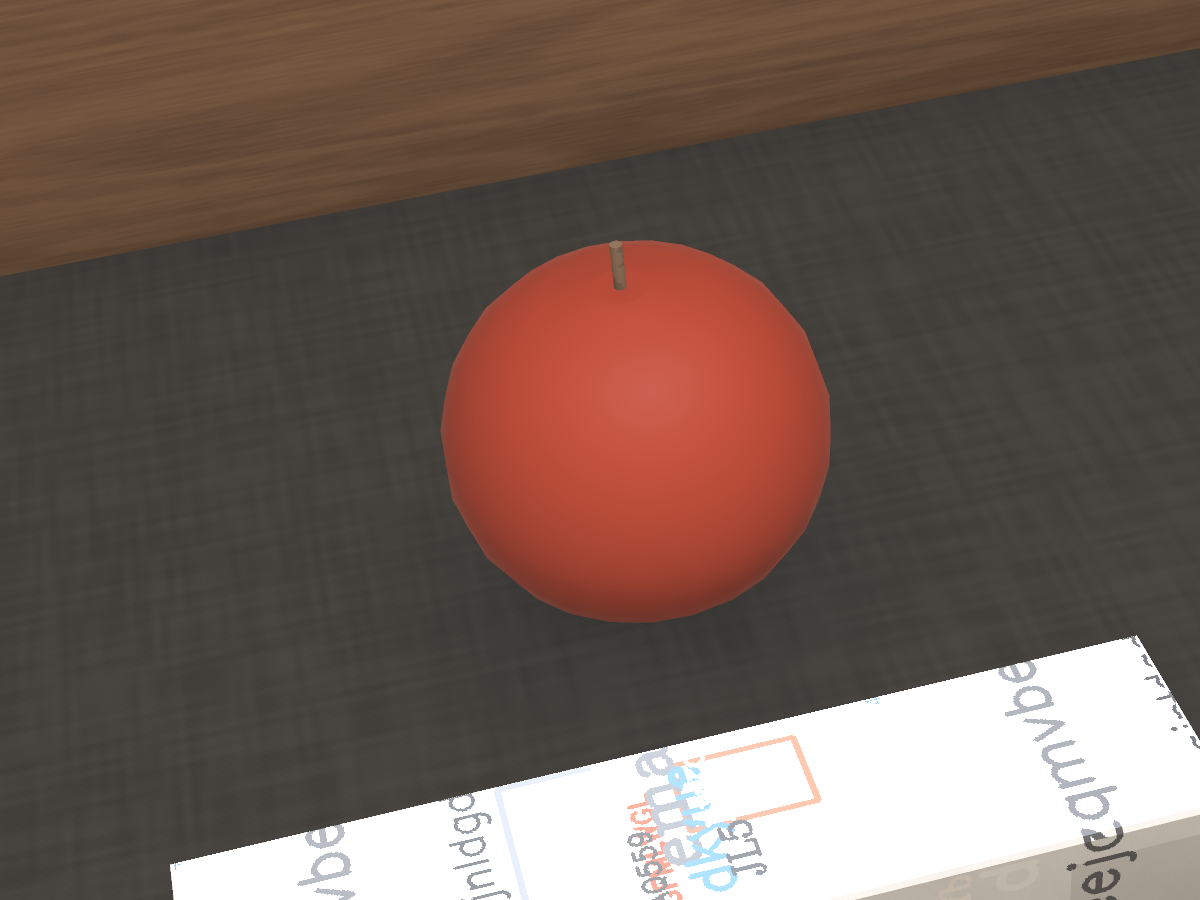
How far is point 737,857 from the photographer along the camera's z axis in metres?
0.385

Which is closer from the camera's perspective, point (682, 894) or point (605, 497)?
point (682, 894)

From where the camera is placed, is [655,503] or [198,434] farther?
[198,434]

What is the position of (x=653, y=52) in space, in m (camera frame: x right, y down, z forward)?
(0.014, -0.107, 0.613)

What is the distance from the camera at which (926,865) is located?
0.379 m

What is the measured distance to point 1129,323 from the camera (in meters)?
0.547

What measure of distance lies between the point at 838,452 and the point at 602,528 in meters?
0.098

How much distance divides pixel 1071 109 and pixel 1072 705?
26.1 cm

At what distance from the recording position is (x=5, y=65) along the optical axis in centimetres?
57.8

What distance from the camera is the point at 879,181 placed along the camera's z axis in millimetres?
603

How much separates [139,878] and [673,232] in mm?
232

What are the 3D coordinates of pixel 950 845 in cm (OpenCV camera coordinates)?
(5.9, 6.6, 38.2)

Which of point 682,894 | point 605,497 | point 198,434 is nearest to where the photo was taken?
point 682,894

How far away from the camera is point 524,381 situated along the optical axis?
443mm

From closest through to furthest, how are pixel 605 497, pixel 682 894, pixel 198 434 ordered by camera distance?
pixel 682 894 → pixel 605 497 → pixel 198 434

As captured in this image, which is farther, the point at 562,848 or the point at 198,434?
the point at 198,434

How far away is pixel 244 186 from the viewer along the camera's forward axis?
613 millimetres

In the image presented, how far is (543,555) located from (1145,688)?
118 millimetres

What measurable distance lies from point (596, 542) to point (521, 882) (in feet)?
0.263

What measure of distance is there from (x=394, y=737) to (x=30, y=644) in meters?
0.089

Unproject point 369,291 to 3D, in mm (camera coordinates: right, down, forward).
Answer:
(-59, -41, 587)

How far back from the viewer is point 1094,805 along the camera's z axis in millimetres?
386

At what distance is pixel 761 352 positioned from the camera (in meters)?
0.447
